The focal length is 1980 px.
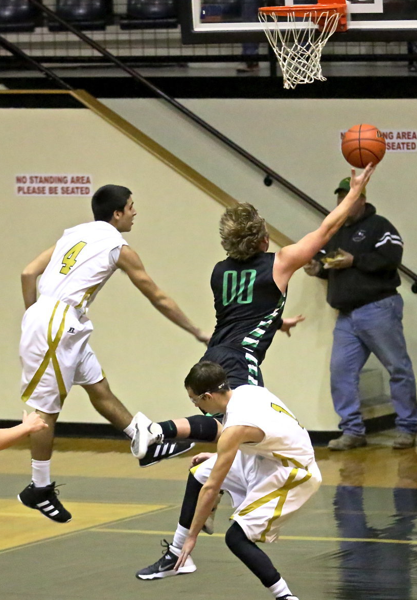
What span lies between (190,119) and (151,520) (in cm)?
693

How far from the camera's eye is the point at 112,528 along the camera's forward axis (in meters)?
12.8

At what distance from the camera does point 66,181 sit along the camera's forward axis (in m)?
18.4

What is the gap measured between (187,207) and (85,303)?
627 cm

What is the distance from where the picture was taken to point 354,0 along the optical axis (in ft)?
45.2

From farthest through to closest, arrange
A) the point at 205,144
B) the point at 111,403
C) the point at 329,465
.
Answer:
1. the point at 205,144
2. the point at 329,465
3. the point at 111,403

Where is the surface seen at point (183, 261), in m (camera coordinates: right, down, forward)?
(-0.23, -0.35, 18.04)

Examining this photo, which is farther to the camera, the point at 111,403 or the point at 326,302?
the point at 326,302

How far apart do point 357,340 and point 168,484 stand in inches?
103

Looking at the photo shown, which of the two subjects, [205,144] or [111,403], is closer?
[111,403]

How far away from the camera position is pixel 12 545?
40.0ft

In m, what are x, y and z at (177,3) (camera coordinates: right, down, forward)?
(-0.34, -3.25, 21.64)

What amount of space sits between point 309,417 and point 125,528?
4975 millimetres

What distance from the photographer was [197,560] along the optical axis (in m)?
11.3

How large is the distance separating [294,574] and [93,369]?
2010 mm

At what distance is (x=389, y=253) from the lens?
16.6 m

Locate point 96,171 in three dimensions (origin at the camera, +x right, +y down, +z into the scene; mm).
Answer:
(-1037, -1191, 18277)

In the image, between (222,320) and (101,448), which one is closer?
(222,320)

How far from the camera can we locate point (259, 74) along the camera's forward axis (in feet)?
67.6

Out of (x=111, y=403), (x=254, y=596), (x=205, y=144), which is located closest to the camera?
(x=254, y=596)

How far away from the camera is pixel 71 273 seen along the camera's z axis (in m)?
11.6

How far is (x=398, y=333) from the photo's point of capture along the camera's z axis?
663 inches

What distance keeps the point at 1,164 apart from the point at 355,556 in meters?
8.46
